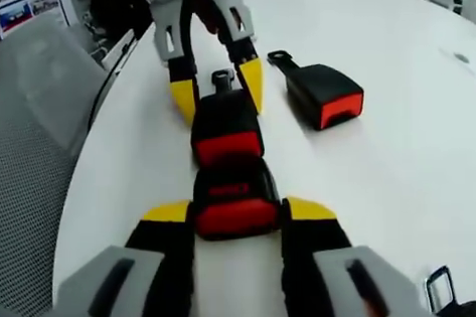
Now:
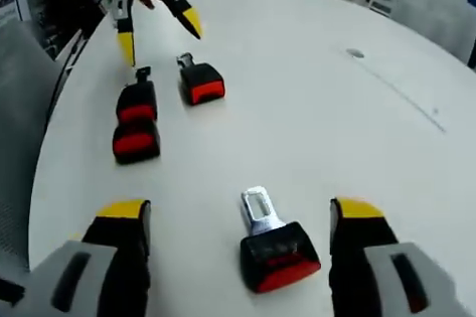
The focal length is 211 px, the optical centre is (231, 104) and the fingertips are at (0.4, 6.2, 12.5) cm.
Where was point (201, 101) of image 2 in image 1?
[332, 123]
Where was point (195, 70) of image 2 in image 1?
[314, 76]
